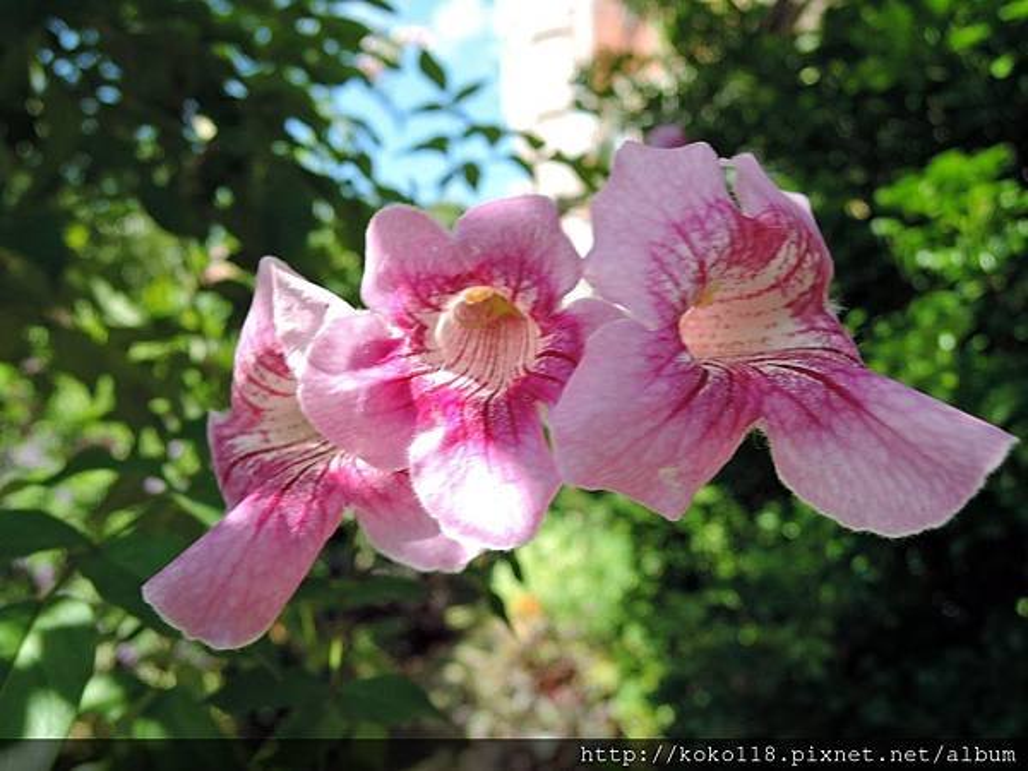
Quick one: depth of the flower center seen at (484, 338)? Roughly is fine.
=> ~9 inches
Work out how far the pink veined petal seen at (872, 444) is from the camera's viewpoint. Roughly is fine.
=> ~8 inches
Using depth, how far is the pink veined petal seen at (872, 444) from the flower center seen at (484, 338)? Roughly is fine.
=> ~3 inches
Let me know the depth of the flower trumpet shape seen at (744, 358). Roughly is fine.
=> ~9 inches
